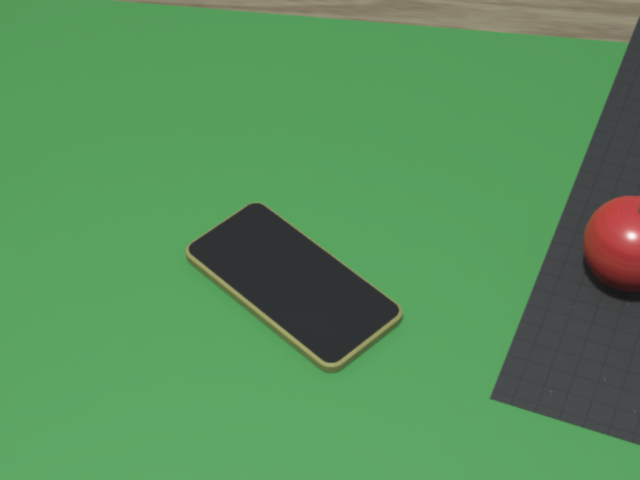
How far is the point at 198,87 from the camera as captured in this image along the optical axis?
106.6 centimetres

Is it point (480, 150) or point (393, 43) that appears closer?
point (480, 150)

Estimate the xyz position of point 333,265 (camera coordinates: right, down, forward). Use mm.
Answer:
(9, 17, 925)

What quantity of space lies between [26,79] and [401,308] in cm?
37.6

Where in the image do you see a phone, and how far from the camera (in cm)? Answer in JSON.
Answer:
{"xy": [294, 286], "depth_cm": 91.2}

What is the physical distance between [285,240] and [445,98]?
0.653ft

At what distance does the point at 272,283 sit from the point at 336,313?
0.05 metres

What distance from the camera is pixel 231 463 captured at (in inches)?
32.52

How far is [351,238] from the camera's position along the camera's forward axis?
95.4cm

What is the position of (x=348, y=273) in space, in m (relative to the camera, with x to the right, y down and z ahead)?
(0.019, 0.023, 0.920)

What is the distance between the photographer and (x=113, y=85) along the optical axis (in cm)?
106.9

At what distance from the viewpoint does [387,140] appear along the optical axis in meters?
1.02

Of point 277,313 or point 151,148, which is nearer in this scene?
point 277,313

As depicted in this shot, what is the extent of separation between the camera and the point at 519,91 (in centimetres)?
106.0

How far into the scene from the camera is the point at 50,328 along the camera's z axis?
900 mm

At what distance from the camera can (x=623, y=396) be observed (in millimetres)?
857

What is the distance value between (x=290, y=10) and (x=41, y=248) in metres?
0.66

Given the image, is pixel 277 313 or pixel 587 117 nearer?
pixel 277 313
